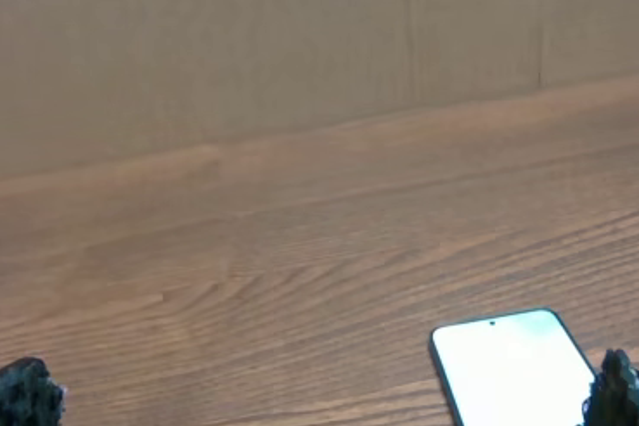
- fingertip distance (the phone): 9 inches
